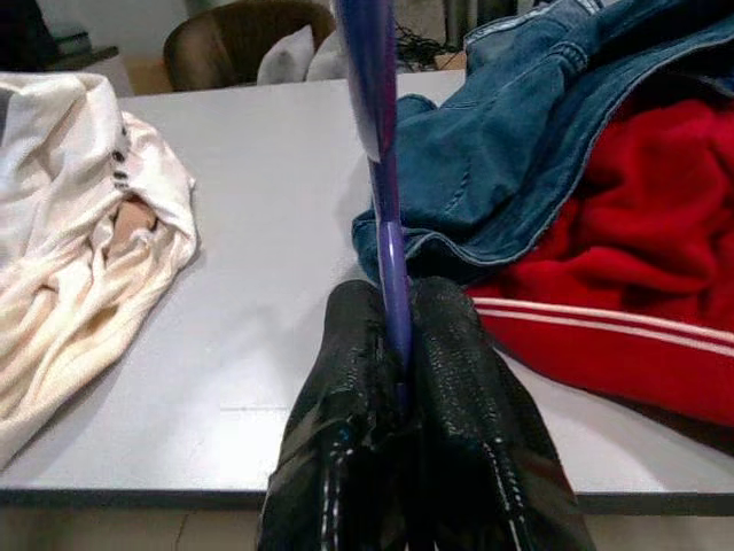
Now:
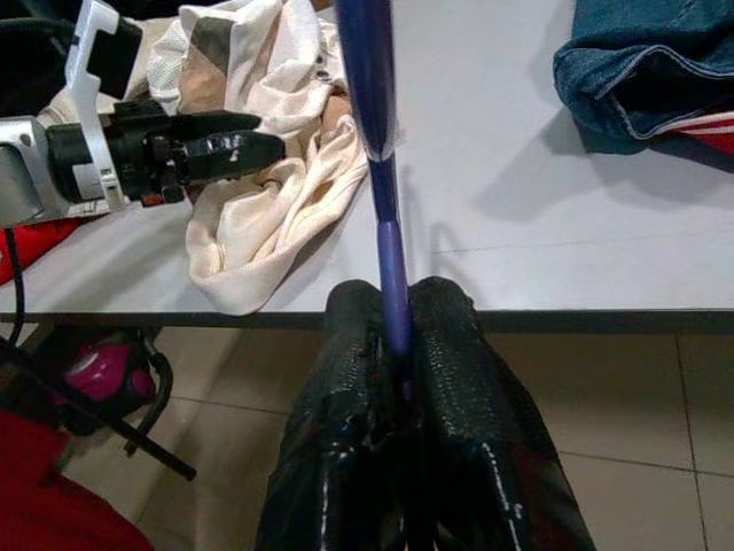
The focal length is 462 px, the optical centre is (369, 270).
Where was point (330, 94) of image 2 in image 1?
[125, 201]
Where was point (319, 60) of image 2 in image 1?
[119, 156]
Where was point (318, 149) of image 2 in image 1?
[105, 264]
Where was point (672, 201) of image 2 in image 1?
hidden
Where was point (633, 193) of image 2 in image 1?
hidden
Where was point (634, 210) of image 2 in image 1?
hidden
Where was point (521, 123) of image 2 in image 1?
[325, 263]
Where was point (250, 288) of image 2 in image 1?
out of view
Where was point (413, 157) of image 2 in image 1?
[215, 284]
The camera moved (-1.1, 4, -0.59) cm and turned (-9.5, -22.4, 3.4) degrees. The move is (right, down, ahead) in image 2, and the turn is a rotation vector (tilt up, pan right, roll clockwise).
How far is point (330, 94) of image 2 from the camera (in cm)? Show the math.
Same point in image 1: (125, 201)
Lens distortion: small
Corrected for the turn = (125, 201) rotated by (9.5, 22.4, -3.4) degrees = (315, 141)
Parallax in y = 141 - 94 = 47 px
Pixels from centre = 141 - 270 = -129 px
Depth = (focal length × move down - pixels from centre × move ahead) / parallax = (462 × 4 - (-129) × (-0.59)) / 47 = (1848 - 76.11) / 47 = 1771.89 / 47 = 37.7 cm
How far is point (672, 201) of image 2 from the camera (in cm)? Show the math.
Same point in image 1: hidden, so can't triangulate
Depth by eye ≈ 21.7 cm
